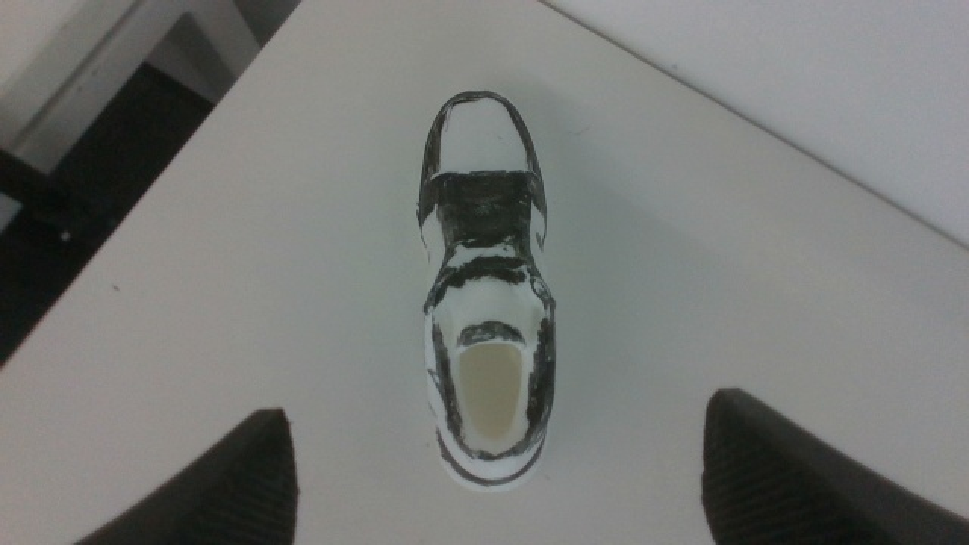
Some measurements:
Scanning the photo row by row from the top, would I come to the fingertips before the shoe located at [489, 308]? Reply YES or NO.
NO
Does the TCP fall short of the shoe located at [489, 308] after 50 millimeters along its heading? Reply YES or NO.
YES
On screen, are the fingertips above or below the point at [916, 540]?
above
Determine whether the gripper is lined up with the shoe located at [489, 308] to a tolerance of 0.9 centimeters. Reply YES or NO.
NO
